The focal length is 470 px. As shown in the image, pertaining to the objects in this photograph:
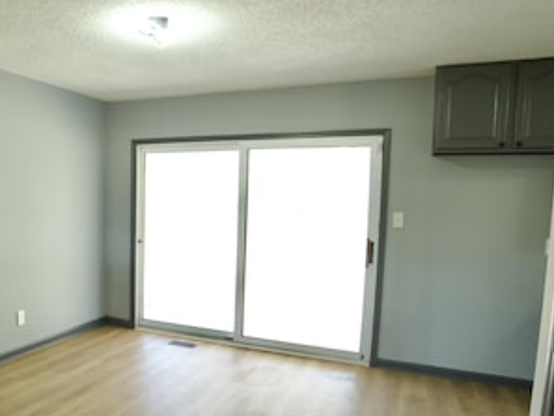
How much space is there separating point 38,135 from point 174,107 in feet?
4.69

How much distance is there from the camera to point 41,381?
3.26 metres

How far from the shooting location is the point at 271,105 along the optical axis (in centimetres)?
461

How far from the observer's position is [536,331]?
418 centimetres

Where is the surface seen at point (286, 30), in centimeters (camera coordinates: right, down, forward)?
(1, -105, 303)

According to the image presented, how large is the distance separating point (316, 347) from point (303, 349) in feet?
0.39

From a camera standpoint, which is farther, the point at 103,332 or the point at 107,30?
the point at 103,332

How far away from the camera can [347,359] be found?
4.45 m

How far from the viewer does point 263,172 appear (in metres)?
4.65

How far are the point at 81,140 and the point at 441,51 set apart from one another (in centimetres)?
316

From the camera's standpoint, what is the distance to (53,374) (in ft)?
11.2

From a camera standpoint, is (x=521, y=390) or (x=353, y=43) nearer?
(x=353, y=43)

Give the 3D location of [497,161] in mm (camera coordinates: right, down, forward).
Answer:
(1586, -330, 4215)

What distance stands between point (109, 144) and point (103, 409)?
2963mm

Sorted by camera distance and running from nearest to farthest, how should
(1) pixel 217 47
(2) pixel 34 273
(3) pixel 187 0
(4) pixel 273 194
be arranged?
1. (3) pixel 187 0
2. (1) pixel 217 47
3. (2) pixel 34 273
4. (4) pixel 273 194

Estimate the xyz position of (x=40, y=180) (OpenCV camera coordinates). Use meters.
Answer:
(-2.16, -0.27, 3.96)

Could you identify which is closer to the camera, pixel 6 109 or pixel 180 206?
pixel 6 109

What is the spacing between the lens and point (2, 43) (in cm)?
288

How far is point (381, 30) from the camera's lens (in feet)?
10.3

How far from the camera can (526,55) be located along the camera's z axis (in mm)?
3914

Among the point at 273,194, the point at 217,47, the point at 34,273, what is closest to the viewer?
the point at 217,47

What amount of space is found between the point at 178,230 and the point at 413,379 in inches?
100.0

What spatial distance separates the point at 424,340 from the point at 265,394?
1.53 meters
